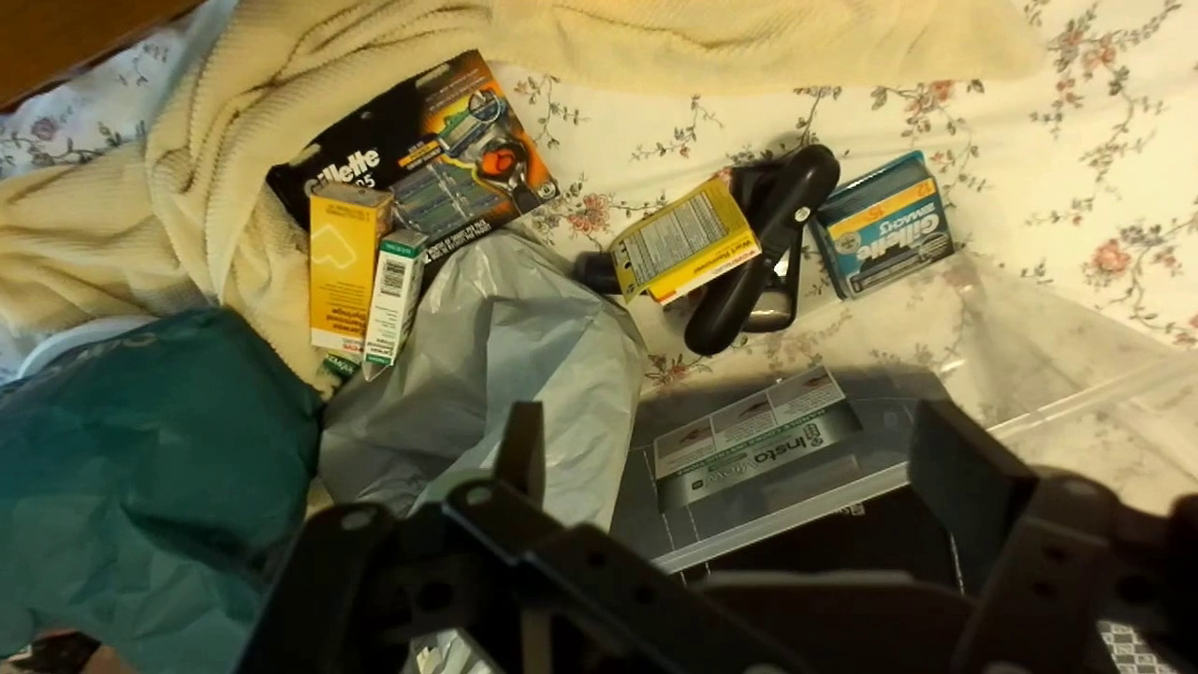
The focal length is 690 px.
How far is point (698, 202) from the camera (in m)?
0.562
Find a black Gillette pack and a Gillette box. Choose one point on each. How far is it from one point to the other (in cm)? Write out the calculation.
Black Gillette pack: pixel (469, 159), depth: about 54.1 cm
Gillette box: pixel (884, 226), depth: about 55.1 cm
Gap in the image plane: about 33.5 cm
Depth gap = 55.1 - 54.1 = 1.0 cm
Straight-line distance = sqrt(gap in the image plane^2 + depth gap^2) = sqrt(33.5^2 + 1.0^2) = 33.5 cm
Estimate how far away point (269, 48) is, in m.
0.477
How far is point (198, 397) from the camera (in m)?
0.497
